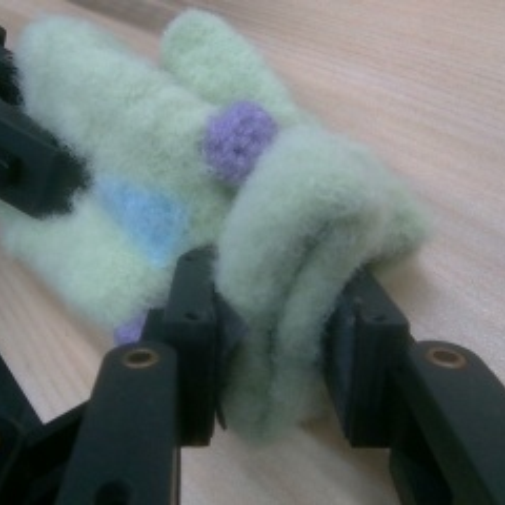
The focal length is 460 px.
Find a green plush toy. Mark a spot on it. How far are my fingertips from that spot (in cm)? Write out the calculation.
Where the fingertips would meet: at (258, 279), depth ≈ 11.2 cm
Green plush toy: at (221, 171), depth ≈ 8.5 cm
Forward = object depth - fingertip depth = 8.5 - 11.2 = -2.7 cm
Right of the fingertips ≈ -0.9 cm
Down from the fingertips ≈ -2.1 cm
Distance = √(forward² + right² + down²) = √((-2.7)² + (-0.9)² + (-2.1)²) = 3.5 cm
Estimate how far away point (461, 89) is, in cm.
13.0
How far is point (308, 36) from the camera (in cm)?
16.3
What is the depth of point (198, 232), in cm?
9.0
